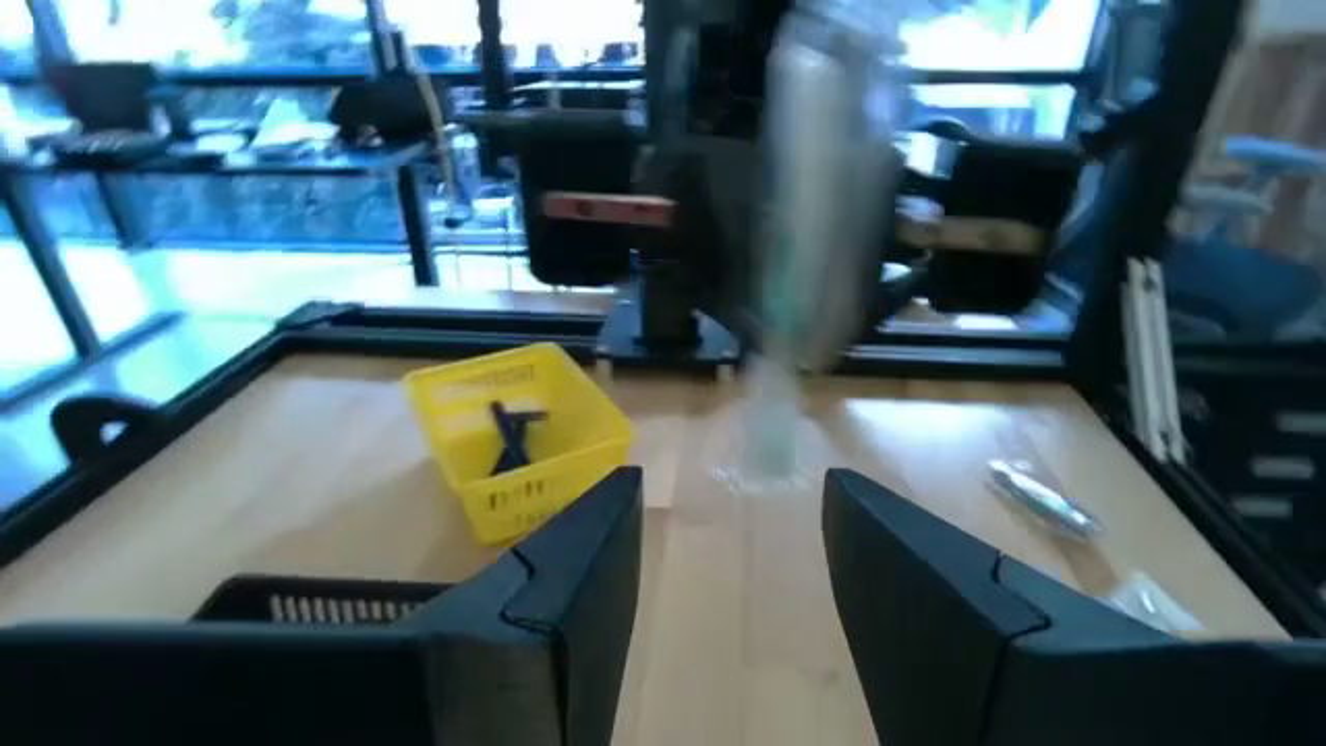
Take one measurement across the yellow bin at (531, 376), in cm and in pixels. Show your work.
Physical size ~ 12.0 cm
Edge pixels: (443, 465), (596, 388)
Size in pixels = sqrt((596 - 443)**2 + (465 - 388)**2) = 171 px
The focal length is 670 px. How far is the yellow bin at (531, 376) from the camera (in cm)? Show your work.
Distance from the camera = focal length * physical size / size in pixels = 670 * 12.0 / 171 = 47.0 cm
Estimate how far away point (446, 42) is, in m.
2.92
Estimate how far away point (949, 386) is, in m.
0.57
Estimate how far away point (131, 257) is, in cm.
346.8
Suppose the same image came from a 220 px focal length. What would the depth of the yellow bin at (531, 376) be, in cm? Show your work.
Distance from the camera = focal length * physical size / size in pixels = 220 * 12.0 / 171 = 15.4 cm
